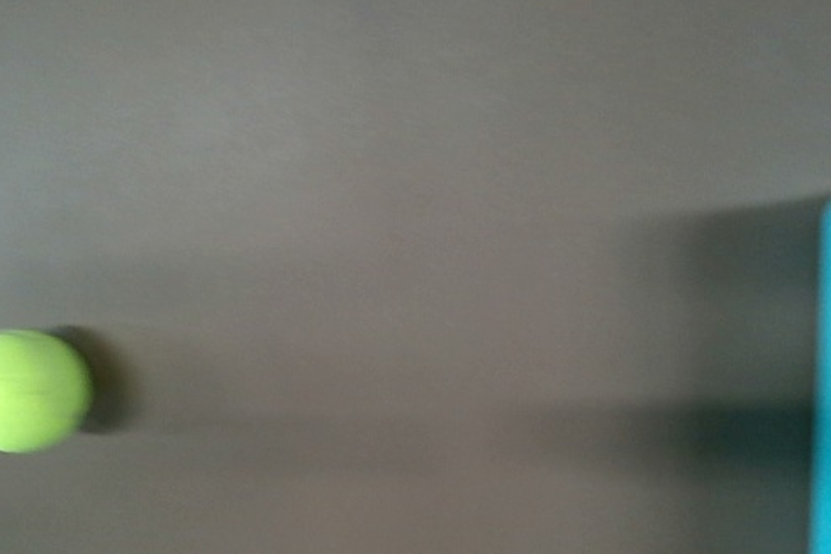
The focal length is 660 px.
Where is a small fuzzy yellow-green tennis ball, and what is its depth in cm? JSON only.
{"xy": [16, 388], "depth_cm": 31.9}
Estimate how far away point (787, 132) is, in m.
0.260
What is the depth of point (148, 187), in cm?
33.5
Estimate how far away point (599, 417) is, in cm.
31.2
